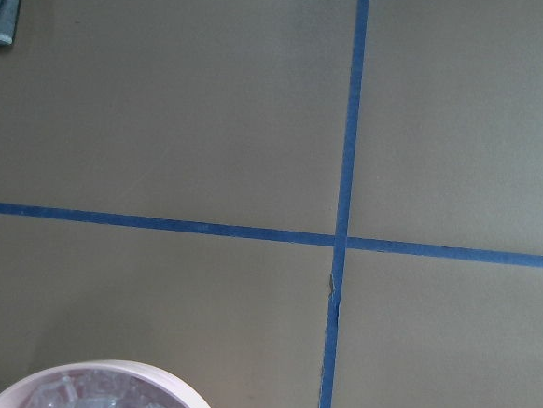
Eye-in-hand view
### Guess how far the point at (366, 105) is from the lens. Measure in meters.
About 0.381 meters from the camera.

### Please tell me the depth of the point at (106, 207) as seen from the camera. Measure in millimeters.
391 millimeters, roughly.

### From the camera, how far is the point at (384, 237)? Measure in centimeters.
It's 37.1 centimeters away.

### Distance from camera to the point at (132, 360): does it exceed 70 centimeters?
Nope.

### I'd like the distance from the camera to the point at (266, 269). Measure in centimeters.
I'd estimate 37.6 centimeters.

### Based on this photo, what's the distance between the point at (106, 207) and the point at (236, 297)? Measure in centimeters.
roughly 14.3 centimeters

